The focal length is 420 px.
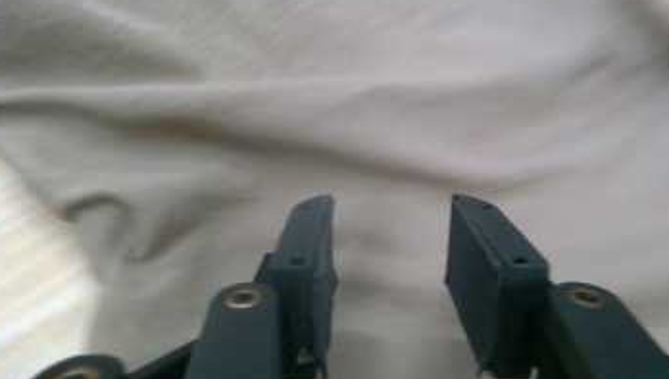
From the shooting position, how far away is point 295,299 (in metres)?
0.072

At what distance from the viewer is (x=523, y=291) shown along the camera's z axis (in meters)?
0.069

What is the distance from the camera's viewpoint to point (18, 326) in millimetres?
122

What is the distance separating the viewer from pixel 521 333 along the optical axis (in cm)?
7.1

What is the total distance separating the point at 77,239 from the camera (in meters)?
0.136

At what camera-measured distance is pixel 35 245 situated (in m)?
0.134

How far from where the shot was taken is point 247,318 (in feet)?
0.207

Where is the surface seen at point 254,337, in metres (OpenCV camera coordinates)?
(-0.011, 0.021, 0.059)

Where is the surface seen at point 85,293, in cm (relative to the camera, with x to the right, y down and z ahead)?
(-7.6, 3.2, 12.9)

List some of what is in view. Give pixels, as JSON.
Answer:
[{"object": "cloth", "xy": [377, 89]}]

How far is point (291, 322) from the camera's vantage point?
7.3 cm

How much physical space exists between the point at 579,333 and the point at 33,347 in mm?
138
